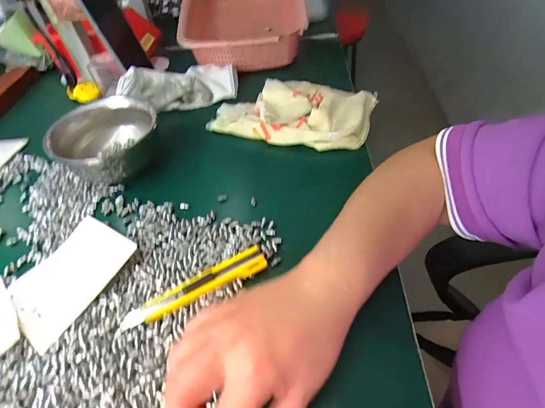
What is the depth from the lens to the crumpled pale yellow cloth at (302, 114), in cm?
42.9
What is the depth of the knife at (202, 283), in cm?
28.5
